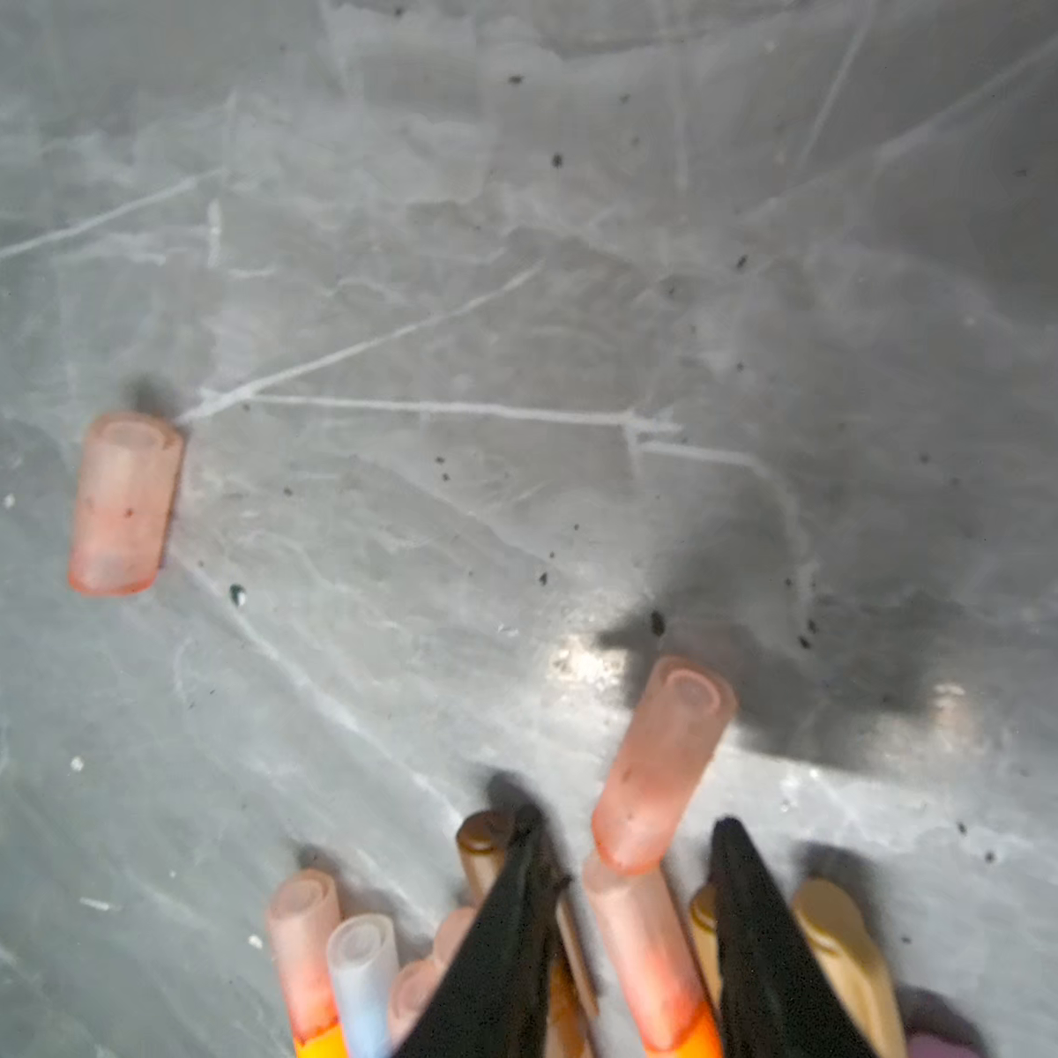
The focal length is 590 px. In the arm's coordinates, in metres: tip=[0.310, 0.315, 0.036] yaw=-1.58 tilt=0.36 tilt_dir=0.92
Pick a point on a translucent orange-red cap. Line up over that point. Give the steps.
Translucent orange-red cap: at (662, 761)
Going straight down, the gripper lands at: (631, 818)
Error right in the picture: about 0.004 m
Error up in the picture: about 0.009 m
Picture right, in the arm's axes = (cos(yaw), sin(yaw)) = (cos(-1.58), sin(-1.58)) = (-0.009, -1.000)
Picture up, in the arm's axes = (-sin(yaw), cos(yaw)) = (1.000, -0.009)
Move = error right * picture right + error up * picture up = 0.004 * (-0.009, -1.000) + 0.009 * (1.000, -0.009) = (0.009, -0.004) m
Target = tip + move = (0.310, 0.315) + (0.009, -0.004) = (0.319, 0.311) m
Distance to move = sqrt(0.009^2 + (-0.004)^2) = 0.010 m
Lined up already (within 0.02 m)? 0.010 < 0.02, so yes
